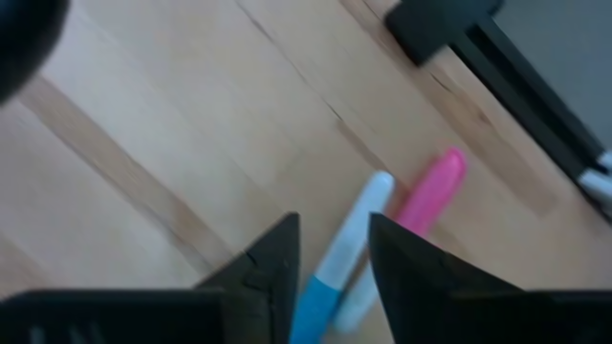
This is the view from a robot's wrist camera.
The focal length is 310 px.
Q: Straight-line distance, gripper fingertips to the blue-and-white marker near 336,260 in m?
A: 0.025
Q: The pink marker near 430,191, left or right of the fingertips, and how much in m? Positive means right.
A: +0.042
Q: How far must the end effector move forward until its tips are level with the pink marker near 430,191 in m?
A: 0.026
